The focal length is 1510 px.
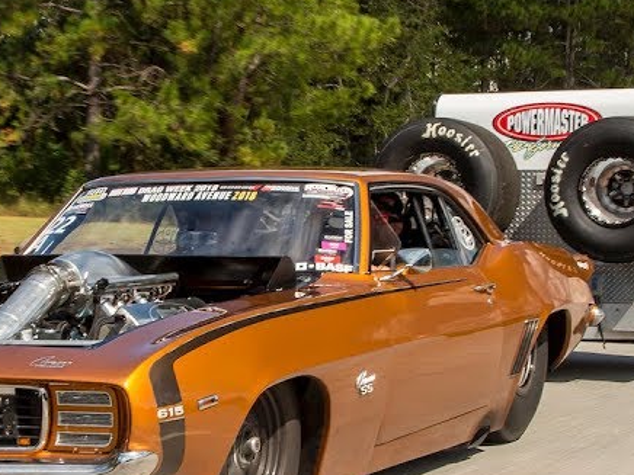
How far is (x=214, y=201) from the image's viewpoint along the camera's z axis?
712 cm

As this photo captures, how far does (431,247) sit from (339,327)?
81.8 inches

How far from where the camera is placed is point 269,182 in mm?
7195

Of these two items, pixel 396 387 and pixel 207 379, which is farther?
pixel 396 387

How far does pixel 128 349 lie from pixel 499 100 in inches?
332

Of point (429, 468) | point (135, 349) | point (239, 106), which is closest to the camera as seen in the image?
point (135, 349)

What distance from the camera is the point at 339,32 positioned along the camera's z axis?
32.5 metres

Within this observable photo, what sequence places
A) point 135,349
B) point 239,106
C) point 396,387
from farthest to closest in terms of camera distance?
point 239,106 > point 396,387 > point 135,349

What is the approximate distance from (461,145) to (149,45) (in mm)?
22352

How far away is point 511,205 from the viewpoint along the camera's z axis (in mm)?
12105

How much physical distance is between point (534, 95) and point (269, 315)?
7.92 meters

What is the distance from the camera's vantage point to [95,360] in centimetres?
502

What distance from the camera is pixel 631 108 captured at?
1241cm

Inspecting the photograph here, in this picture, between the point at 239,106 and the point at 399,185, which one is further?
the point at 239,106

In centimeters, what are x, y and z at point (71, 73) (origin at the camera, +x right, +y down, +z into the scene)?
(-561, -378, 3429)

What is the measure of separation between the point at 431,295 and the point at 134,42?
27.0 meters

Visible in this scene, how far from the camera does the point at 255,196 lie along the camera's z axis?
7104 millimetres

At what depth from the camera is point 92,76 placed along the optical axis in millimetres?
33176

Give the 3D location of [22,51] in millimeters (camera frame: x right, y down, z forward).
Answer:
(-6644, -4227, 33675)

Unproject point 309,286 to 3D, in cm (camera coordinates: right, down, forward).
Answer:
(-4, 21, 639)

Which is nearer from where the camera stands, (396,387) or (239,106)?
(396,387)

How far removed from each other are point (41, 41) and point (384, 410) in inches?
1088

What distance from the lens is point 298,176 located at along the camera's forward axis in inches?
285
